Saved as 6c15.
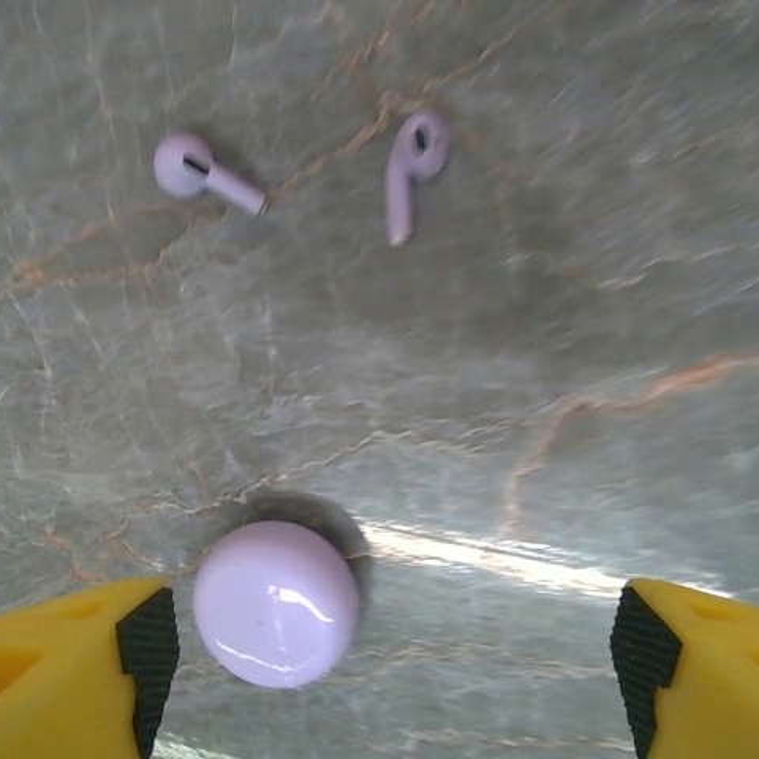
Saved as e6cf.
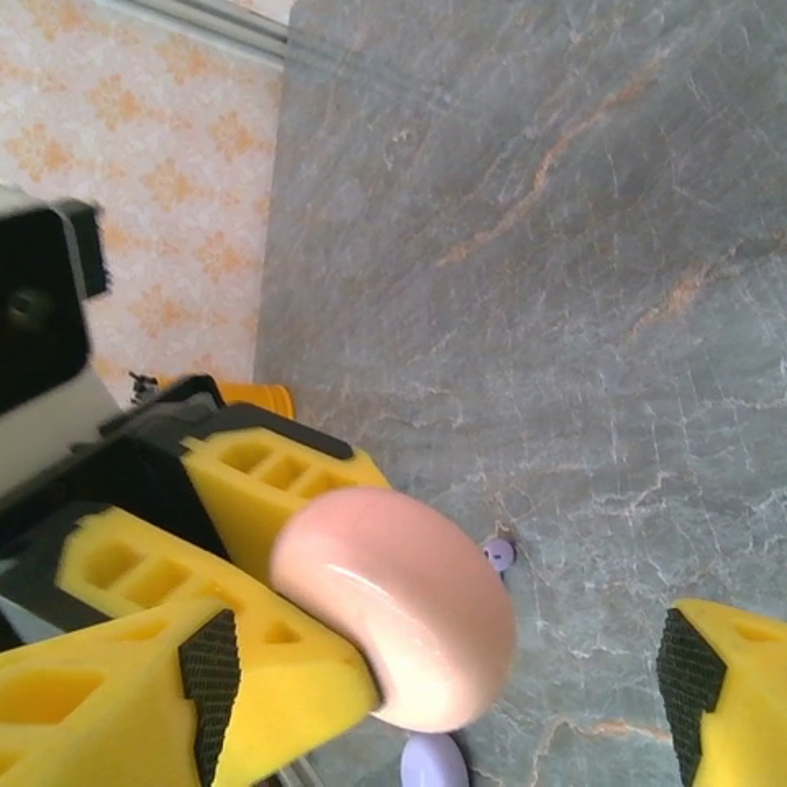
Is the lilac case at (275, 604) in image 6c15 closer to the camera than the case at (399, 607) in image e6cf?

no

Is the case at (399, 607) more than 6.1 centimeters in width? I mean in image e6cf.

no

